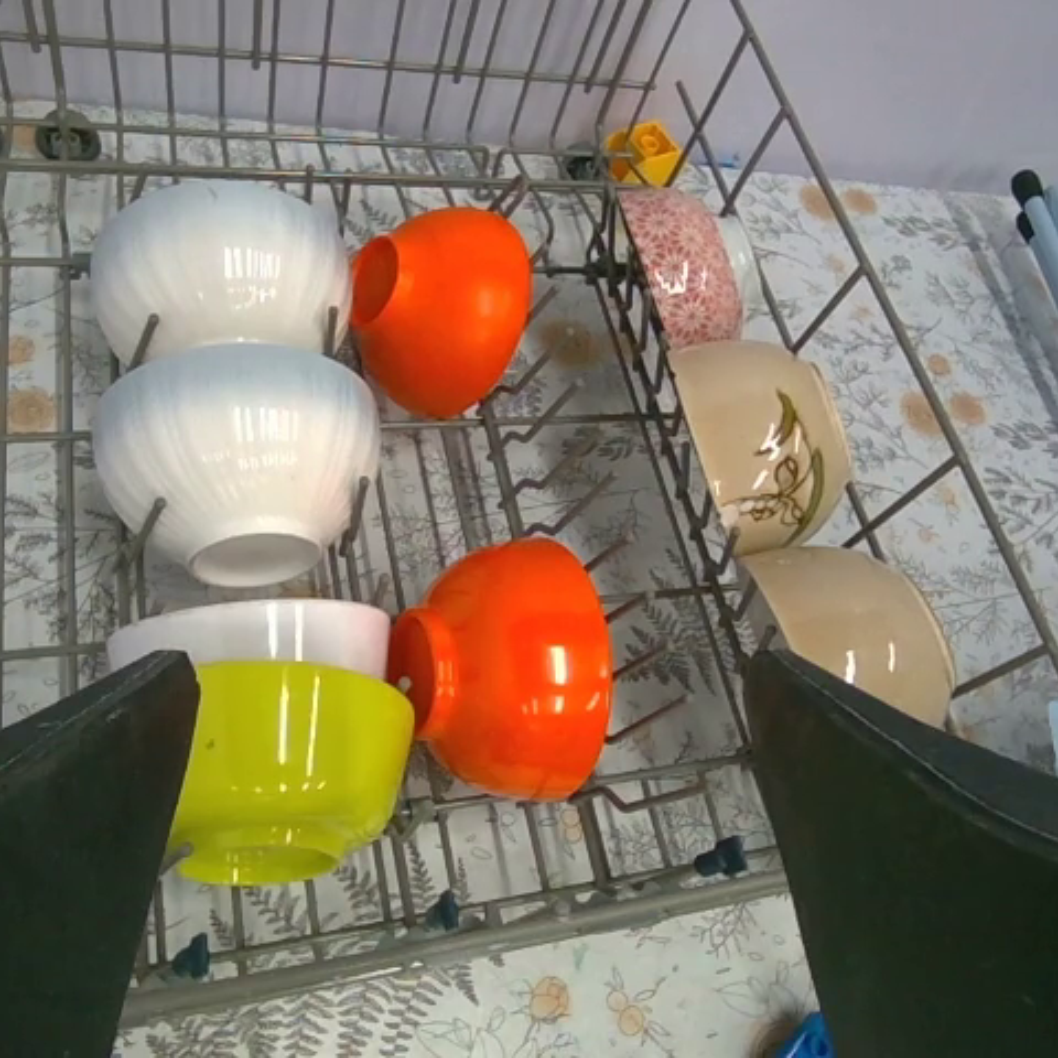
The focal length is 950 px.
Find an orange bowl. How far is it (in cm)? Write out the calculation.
Pixel: (501, 651)
Opposite edges: (500, 545), (500, 794)
Span in pixels = 794 - 545 = 249 px
Real span ≈ 9.8 cm
Depth = focal length · real span / span in pixels = 950 · 9.8 / 249 = 37.4 cm
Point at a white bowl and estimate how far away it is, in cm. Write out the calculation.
Pixel: (234, 424)
Opposite edges: (98, 465), (375, 465)
Span in pixels = 375 - 98 = 277 px
Real span ≈ 10.7 cm
Depth = focal length · real span / span in pixels = 950 · 10.7 / 277 = 36.7 cm
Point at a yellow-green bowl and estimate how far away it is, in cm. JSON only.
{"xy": [307, 726], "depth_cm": 30.9}
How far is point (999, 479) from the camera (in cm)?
64.8
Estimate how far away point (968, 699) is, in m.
0.553
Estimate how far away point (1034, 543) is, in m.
0.628
